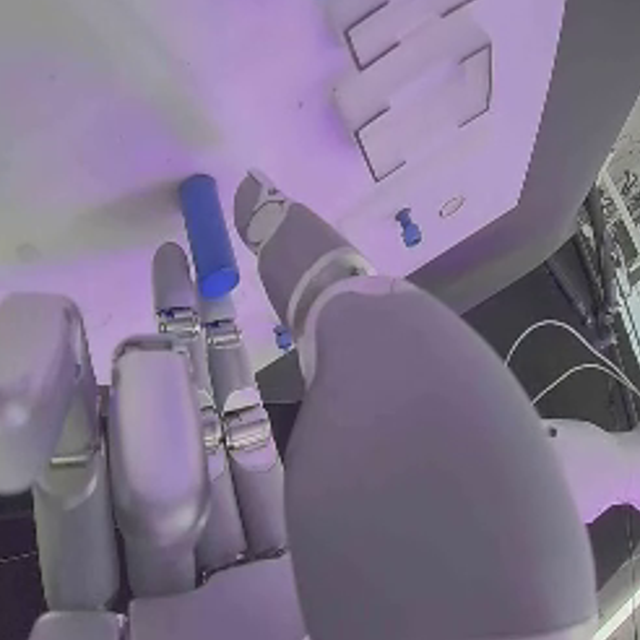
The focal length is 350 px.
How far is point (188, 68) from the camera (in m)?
0.10
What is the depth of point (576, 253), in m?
0.67
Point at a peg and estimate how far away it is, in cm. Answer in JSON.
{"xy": [206, 235], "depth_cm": 12.8}
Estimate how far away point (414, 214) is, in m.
0.25
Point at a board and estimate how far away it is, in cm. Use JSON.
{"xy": [37, 66], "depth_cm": 7.5}
